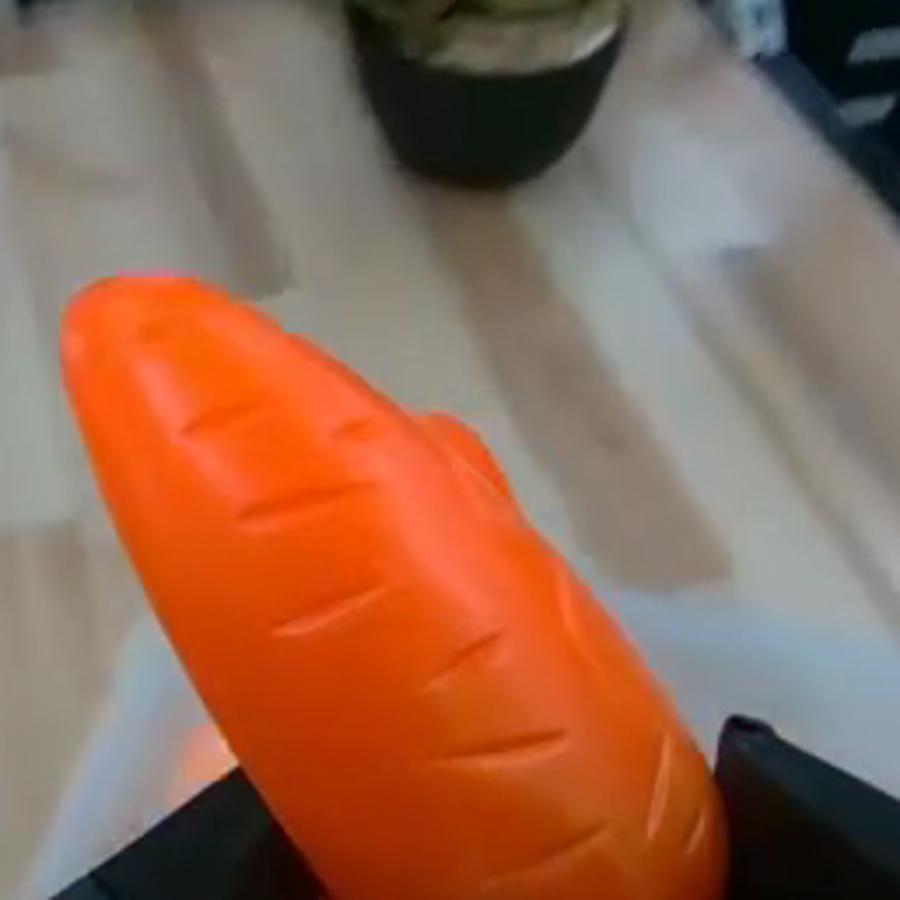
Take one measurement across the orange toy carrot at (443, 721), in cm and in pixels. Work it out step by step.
True size ≈ 3.0 cm
Endpoints: (263, 799), (623, 644)
Size in the image = √((623 - 263)² + (799 - 644)²) = 392 px
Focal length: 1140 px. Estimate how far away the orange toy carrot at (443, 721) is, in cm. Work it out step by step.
Distance = focal length · true size / size in the image = 1140 · 3.0 / 392 = 8.7 cm
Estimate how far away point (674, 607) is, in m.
0.32
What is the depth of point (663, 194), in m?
0.44
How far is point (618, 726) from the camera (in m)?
0.08
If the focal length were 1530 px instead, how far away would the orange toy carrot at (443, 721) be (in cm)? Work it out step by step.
Distance = focal length · true size / size in the image = 1530 · 3.0 / 392 = 11.7 cm
